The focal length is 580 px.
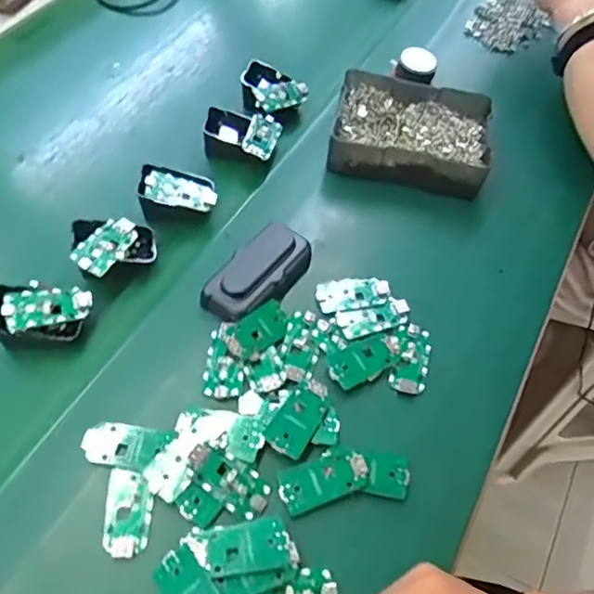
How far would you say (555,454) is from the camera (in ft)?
3.493

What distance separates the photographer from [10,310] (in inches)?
17.52

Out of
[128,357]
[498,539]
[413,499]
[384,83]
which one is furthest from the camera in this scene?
[498,539]

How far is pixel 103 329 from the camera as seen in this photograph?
49.6cm

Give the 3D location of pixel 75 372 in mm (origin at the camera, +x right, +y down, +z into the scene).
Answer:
(-183, 63, 478)

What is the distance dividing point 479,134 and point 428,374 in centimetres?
28.2

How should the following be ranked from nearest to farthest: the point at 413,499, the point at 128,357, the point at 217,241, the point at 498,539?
1. the point at 413,499
2. the point at 128,357
3. the point at 217,241
4. the point at 498,539

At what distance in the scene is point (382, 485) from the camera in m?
0.417

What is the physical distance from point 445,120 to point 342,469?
39.5 centimetres

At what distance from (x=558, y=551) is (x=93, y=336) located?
3.213 feet

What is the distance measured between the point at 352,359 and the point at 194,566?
0.629ft

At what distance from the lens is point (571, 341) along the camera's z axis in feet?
2.903

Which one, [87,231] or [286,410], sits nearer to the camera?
[286,410]

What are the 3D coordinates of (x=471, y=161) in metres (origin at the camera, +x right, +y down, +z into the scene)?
(0.175, -0.137, 0.582)

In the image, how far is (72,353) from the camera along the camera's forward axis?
0.479 metres

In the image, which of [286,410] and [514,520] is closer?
[286,410]

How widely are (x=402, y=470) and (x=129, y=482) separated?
0.646ft

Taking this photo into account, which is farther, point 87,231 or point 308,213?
point 308,213

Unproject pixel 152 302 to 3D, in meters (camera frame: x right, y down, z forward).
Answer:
(-0.129, 0.005, 0.515)

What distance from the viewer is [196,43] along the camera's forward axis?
2.379 feet

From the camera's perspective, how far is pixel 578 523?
1097mm

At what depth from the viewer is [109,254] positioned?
487 mm

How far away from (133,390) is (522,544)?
902 mm
